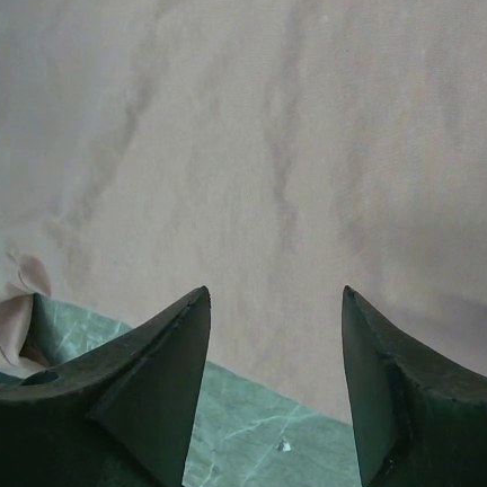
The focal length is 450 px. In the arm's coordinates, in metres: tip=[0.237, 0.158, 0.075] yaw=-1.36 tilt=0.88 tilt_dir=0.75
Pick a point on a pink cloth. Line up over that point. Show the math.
Pink cloth: pixel (417, 140)
Where the gripper would land: (353, 267)
Offset right in the image ≈ 0.027 m
Offset up in the image ≈ 0.056 m
Image right, in the arm's axes = (cos(yaw), sin(yaw)) = (cos(-1.36), sin(-1.36)) = (0.209, -0.978)
Image up, in the arm's axes = (-sin(yaw), cos(yaw)) = (0.978, 0.209)
Move = offset right · image right + offset up · image up = 0.027 · (0.209, -0.978) + 0.056 · (0.978, 0.209) = (0.060, -0.015) m
Goal = tip + move = (0.237, 0.158) + (0.060, -0.015) = (0.297, 0.143) m
Length of the move = √(0.060² + (-0.015)²) = 0.062 m
Lined up before moving (within 0.02 m)? 0.062 ≥ 0.02, so no
